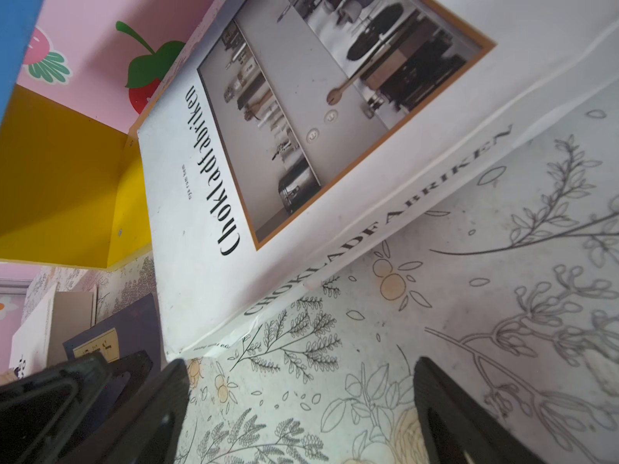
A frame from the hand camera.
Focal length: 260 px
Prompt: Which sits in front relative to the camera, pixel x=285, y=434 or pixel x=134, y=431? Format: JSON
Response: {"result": "pixel x=134, y=431"}

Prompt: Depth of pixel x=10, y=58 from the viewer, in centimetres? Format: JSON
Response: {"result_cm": 9.4}

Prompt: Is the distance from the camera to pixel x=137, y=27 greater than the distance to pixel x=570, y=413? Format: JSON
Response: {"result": true}

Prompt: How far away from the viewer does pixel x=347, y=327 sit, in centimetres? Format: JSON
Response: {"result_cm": 14.2}

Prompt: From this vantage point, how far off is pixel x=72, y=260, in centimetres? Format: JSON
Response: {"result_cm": 29.6}

